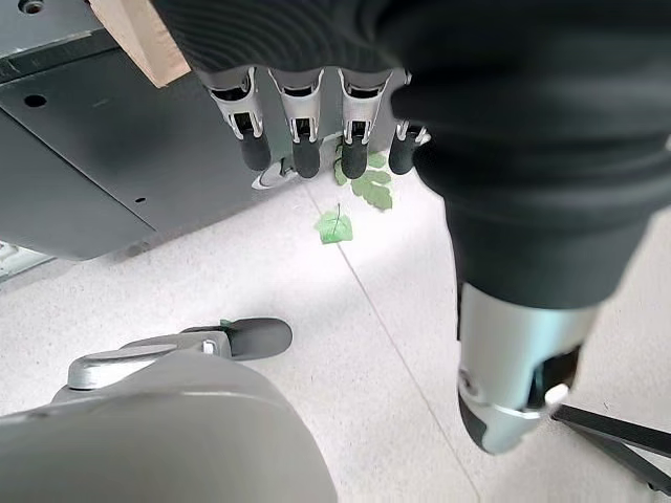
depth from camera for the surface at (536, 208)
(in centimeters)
5.1 cm

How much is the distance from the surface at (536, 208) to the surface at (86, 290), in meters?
0.650 m

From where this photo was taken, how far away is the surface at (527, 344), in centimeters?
6.6 cm

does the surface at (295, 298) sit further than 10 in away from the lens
yes

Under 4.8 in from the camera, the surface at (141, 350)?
no

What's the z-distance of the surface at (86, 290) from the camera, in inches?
20.8 in

